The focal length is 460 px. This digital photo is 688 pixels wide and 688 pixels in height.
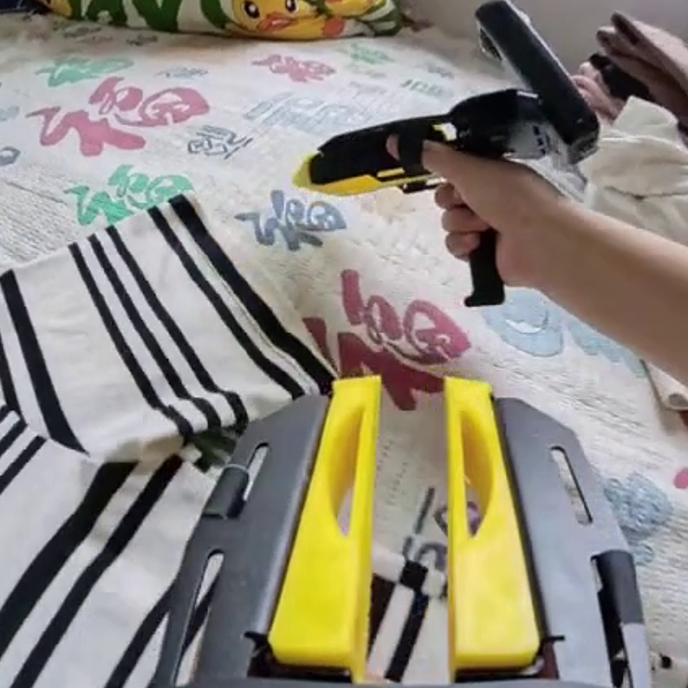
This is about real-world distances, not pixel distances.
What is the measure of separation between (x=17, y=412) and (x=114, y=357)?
65mm

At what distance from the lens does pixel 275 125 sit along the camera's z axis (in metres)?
0.448

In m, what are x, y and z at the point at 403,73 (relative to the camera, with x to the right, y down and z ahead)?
(0.082, -0.427, 0.647)

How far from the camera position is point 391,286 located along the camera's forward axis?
327 mm

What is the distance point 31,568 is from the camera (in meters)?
0.166

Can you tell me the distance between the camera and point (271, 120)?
1.487ft

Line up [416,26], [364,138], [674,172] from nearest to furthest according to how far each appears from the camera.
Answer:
[364,138], [674,172], [416,26]

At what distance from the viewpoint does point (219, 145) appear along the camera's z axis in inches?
16.05

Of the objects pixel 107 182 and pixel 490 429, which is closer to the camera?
pixel 490 429

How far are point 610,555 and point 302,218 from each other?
0.329m

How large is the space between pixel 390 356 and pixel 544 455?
202 mm

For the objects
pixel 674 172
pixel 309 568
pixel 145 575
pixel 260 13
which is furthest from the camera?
pixel 260 13

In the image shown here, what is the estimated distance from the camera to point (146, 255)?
0.305 metres

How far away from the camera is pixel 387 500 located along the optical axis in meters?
0.227

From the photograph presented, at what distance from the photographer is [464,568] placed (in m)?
0.067

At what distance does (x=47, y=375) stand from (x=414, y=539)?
0.225 metres

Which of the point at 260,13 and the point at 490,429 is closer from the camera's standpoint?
the point at 490,429

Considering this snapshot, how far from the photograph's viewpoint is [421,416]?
0.262m

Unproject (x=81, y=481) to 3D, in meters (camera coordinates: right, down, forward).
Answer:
(-0.133, 0.065, 0.204)

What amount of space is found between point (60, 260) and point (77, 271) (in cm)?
2.0

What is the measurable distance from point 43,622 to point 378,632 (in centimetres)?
15.1

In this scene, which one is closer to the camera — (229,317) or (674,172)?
(229,317)

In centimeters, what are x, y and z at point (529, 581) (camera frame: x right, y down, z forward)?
(3.0, 3.9, 6.4)
